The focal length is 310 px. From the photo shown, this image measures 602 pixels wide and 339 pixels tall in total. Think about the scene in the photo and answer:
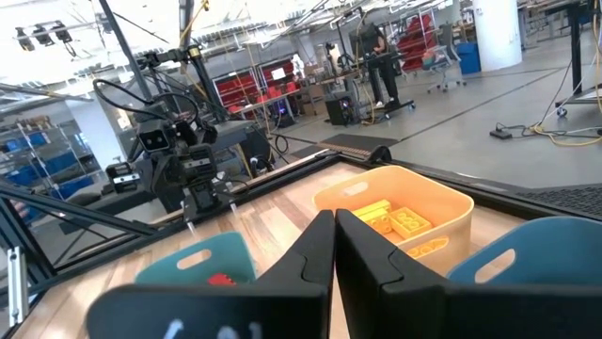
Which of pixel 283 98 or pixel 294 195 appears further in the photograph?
pixel 283 98

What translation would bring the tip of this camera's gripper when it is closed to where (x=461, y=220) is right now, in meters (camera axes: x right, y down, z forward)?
(0.142, 0.030, 0.186)

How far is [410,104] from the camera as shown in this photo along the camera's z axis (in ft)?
15.959

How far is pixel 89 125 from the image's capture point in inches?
175.27

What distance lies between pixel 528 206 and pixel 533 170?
213.5 cm

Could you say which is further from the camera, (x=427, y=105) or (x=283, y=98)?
(x=283, y=98)

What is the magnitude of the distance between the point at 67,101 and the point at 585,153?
19.212 ft

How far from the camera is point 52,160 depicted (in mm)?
4364

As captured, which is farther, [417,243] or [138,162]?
[138,162]

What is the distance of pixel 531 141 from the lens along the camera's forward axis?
98.07 inches

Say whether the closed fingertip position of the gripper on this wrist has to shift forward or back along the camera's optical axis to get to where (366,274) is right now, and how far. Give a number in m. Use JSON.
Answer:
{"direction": "back", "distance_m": 0.042}

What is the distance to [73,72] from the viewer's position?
13.660 ft

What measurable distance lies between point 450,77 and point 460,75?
210 millimetres

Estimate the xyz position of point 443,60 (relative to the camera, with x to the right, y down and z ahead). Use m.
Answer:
(2.425, -1.921, 5.306)

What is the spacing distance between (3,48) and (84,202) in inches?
175.65

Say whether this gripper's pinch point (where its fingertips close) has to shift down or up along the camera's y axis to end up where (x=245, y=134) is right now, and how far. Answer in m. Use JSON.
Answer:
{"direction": "up", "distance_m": 0.163}

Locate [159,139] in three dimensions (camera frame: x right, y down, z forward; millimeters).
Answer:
(-264, -56, 551)

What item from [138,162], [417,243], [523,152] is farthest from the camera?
[523,152]

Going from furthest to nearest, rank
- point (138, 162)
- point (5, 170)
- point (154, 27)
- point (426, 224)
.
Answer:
point (5, 170) > point (154, 27) > point (138, 162) > point (426, 224)

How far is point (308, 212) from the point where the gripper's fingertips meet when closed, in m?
0.494

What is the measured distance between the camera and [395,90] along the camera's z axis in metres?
4.820

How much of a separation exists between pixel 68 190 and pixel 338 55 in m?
4.626

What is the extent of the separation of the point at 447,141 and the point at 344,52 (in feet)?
7.960

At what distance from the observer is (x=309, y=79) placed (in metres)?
5.080

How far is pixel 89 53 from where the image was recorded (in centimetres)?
417.0

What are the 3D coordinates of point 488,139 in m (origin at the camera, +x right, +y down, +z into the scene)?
(1.700, -0.285, 2.803)

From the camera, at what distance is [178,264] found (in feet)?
1.409
